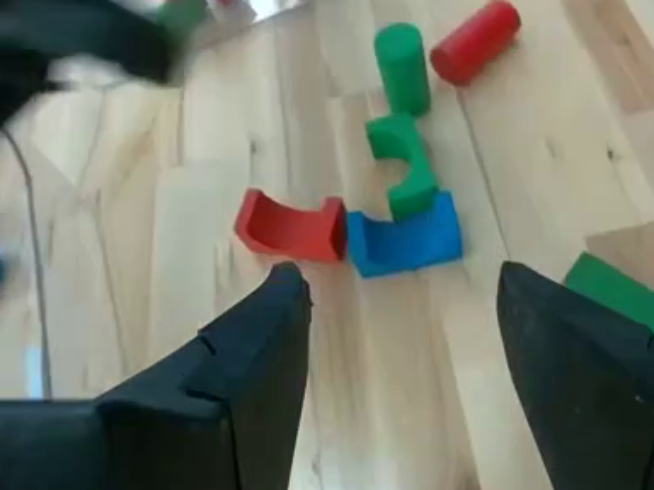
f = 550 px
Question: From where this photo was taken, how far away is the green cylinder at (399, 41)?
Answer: Estimated at 332 millimetres.

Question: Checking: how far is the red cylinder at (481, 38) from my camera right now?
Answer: 368 millimetres from the camera.

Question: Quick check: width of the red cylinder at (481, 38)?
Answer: Close to 30 millimetres.

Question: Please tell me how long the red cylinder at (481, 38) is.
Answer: Approximately 68 millimetres.

